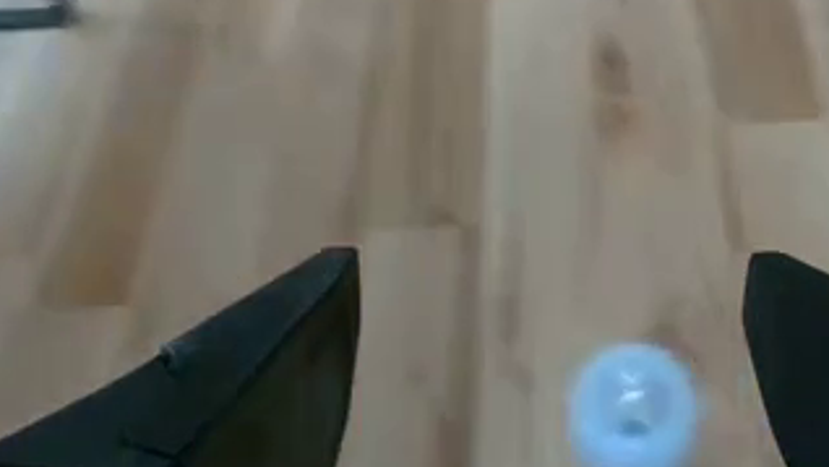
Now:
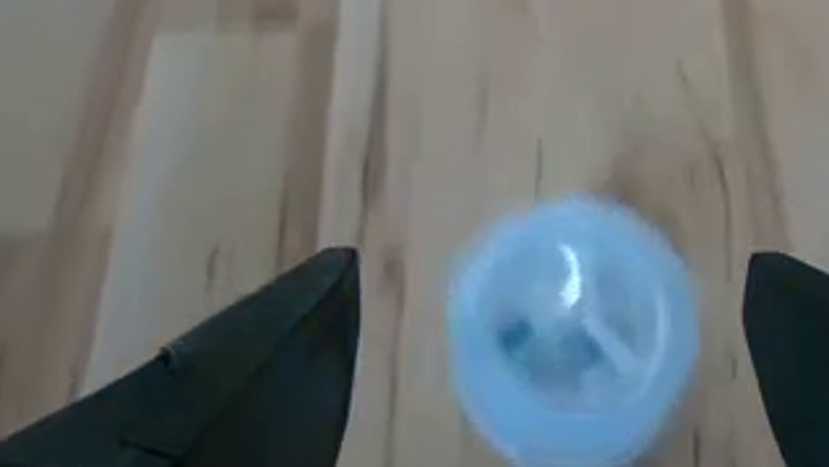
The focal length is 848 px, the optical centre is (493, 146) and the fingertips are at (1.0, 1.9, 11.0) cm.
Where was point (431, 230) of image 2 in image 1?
[550, 360]
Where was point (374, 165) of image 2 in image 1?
[512, 320]
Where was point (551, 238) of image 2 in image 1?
[623, 364]
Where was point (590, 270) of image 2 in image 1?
[647, 379]
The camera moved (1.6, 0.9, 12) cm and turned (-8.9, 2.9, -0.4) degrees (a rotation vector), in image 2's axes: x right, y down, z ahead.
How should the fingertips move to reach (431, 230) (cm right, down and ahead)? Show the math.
In image 1: (550, 360)
Lens distortion: small
Corrected for the turn = (550, 360) rotated by (8.9, -2.9, 0.4) degrees = (505, 224)
Disparity in x = 505 - 431 = 74 px
Pixels from centre = 505 - 493 = 12 px
Depth = (focal length × move right - pixels from centre × move ahead) / disparity = (848 × 1.6 - 12 × 12) / 74 = (1356.8 - 144) / 74 = 1212.8 / 74 = 16.4 cm
Right of the camera = (x - centre x) × depth / focal length = (431 - 493) × 16.4 / 848 = -1.2 cm
Down from the camera = (y - centre y) × depth / focal length = (230 - 146) × 16.4 / 848 = 1.6 cm
Offset = (right, down, depth) - fingertips = (-1.2, 1.6, 16.4) - (1.0, 1.9, 11.0) = (-2.2, -0.3, 5.4) cm
Between the fingers? no
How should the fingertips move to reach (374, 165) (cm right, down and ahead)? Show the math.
In image 1: (512, 320)
Lens distortion: small
Corrected for the turn = (512, 320) rotated by (8.9, -2.9, 0.4) degrees = (468, 186)
Disparity in x = 468 - 374 = 94 px
Pixels from centre = 468 - 493 = -25 px
Depth = (focal length × move right - pixels from centre × move ahead) / disparity = (848 × 1.6 - (-25) × 12) / 94 = (1356.8 - (-300)) / 94 = 1656.8 / 94 = 17.6 cm
Right of the camera = (x - centre x) × depth / focal length = (374 - 493) × 17.6 / 848 = -2.5 cm
Down from the camera = (y - centre y) × depth / focal length = (165 - 146) × 17.6 / 848 = 0.4 cm
Offset = (right, down, depth) - fingertips = (-2.5, 0.4, 17.6) - (1.0, 1.9, 11.0) = (-3.5, -1.5, 6.6) cm
Between the fingers? no
